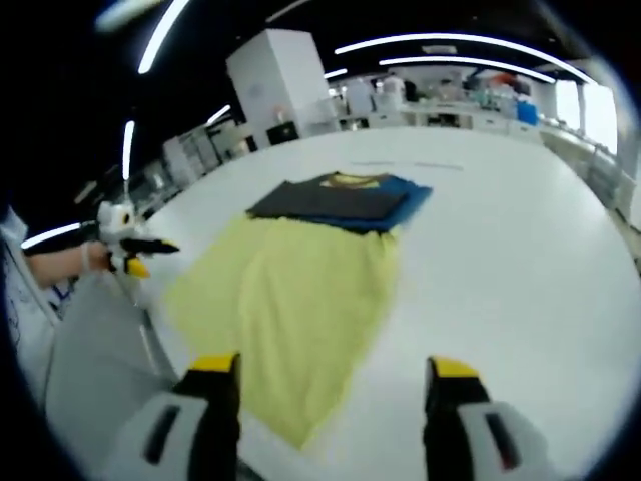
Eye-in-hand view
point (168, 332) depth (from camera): 8.9 in
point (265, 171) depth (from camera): 29.0 in
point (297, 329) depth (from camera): 7.4 in
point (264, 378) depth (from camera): 6.1 in
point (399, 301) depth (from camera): 7.3 in
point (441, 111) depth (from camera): 66.0 in
